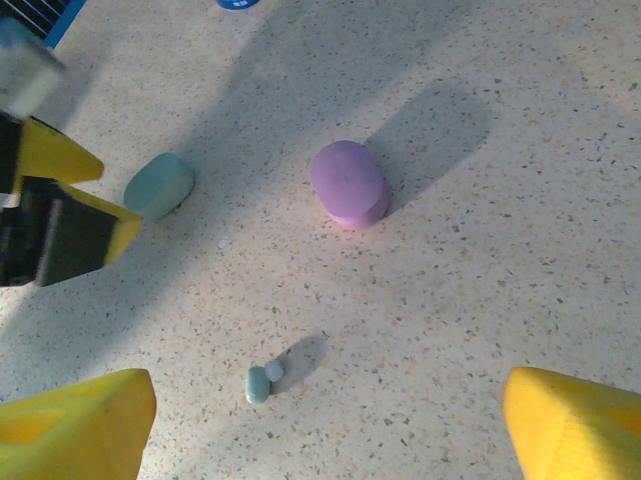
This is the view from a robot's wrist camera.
<question>Report the 3D vector pointing from the gripper's fingertips to the earbud. Axes: x right, y down, z forward. Units: metres.</question>
<answer>(-0.038, 0.046, 0.135)</answer>
